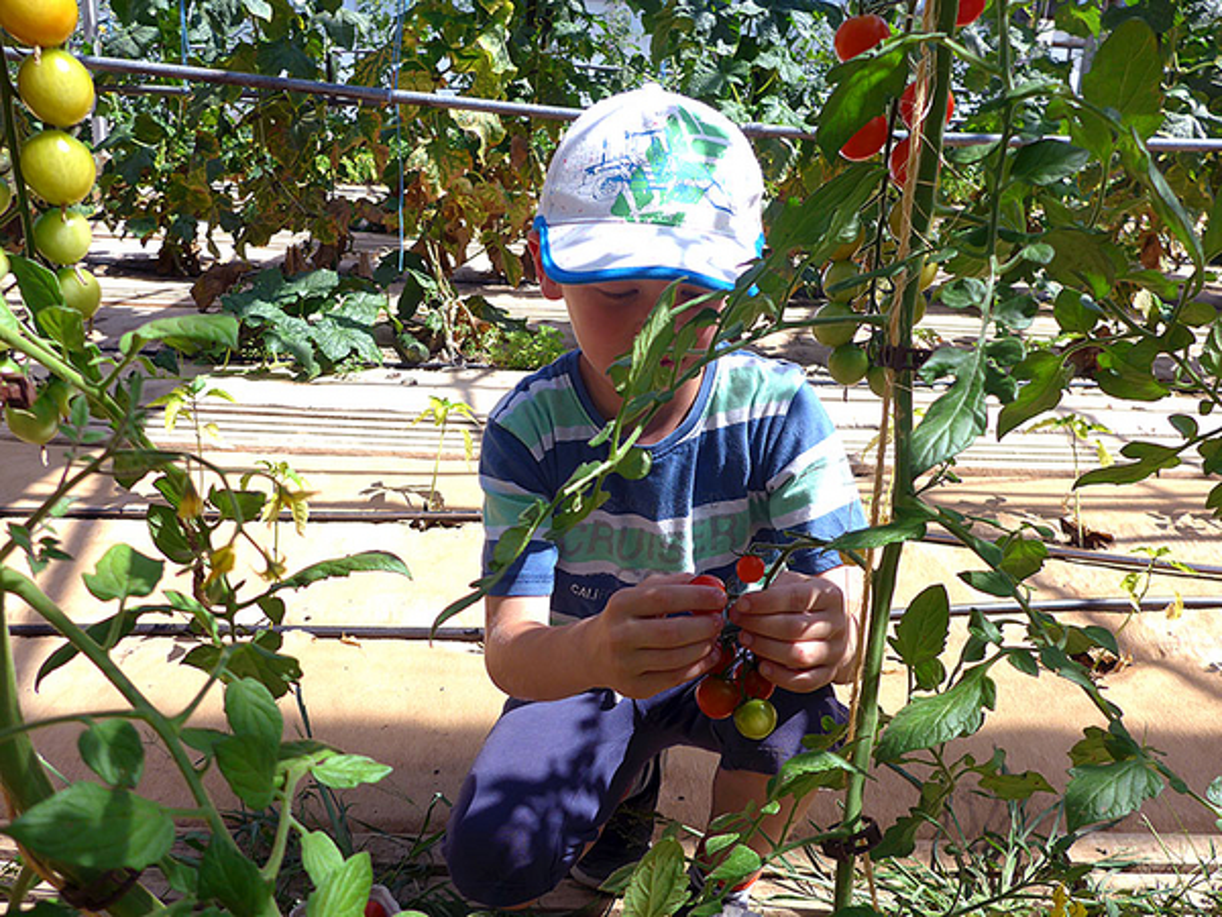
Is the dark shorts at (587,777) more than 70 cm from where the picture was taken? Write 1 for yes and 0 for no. 1
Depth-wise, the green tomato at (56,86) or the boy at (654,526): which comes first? green tomato
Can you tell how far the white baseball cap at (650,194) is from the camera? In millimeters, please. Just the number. 1210
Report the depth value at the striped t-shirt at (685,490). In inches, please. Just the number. 52.3
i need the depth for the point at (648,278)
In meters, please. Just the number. 1.168
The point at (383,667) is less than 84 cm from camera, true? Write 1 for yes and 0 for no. 0
